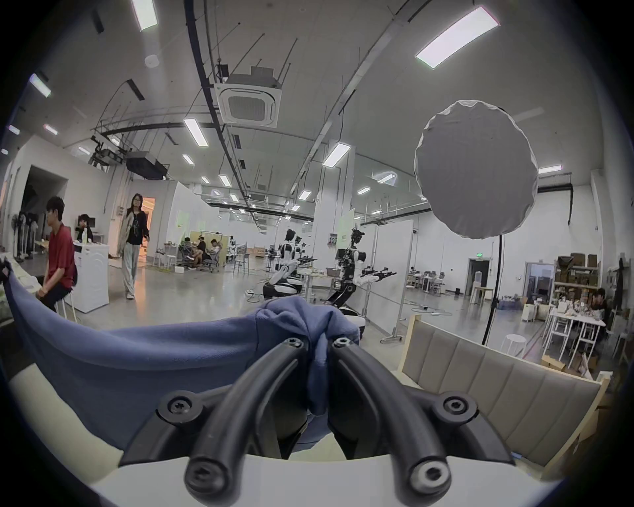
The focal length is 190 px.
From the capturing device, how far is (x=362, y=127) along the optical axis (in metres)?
5.002

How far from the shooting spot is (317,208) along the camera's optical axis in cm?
627.3

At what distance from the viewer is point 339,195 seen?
248.67 inches

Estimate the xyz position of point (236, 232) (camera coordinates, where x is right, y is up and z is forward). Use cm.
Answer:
(-341.6, 91.1, 746.9)

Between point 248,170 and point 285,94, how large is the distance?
4901 millimetres

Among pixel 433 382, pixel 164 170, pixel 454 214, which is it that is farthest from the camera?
pixel 164 170

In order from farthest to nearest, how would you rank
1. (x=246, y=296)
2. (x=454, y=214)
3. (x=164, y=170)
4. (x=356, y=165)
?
(x=356, y=165)
(x=164, y=170)
(x=246, y=296)
(x=454, y=214)

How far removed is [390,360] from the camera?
75.99 inches

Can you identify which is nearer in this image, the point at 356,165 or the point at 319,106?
the point at 319,106

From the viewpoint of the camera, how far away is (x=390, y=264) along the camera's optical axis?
9.395 ft

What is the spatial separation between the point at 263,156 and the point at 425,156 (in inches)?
307.44

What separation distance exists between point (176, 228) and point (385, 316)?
7.288 metres

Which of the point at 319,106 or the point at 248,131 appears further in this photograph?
the point at 248,131

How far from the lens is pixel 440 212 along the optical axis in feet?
3.473

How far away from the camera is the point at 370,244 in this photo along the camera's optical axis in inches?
140.38

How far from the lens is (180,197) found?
5725 mm

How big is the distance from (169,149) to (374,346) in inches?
394.77

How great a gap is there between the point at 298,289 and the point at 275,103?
12.558ft

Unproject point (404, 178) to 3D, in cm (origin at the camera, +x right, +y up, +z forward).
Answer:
(405.3, 352.4, 771.7)

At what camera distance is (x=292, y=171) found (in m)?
8.328

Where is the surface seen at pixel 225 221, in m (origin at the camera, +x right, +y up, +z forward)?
(-3.959, 1.396, 7.417)

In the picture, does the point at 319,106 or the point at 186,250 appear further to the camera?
the point at 186,250

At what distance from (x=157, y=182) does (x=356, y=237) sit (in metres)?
7.497
